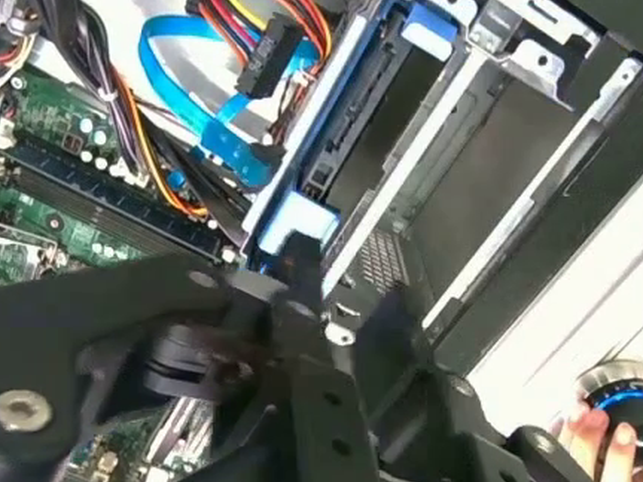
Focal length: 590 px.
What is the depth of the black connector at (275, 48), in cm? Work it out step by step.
True size ≈ 2.4 cm
Edges: (249, 96), (291, 20)
Apparent size = √((291 − 249)² + (96 − 20)²) = 87 px
Depth = focal length × true size ÷ apparent size = 590 × 2.4 ÷ 87 = 16.3 cm
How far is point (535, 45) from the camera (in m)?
0.187
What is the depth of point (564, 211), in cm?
20.0
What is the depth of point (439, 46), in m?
0.185
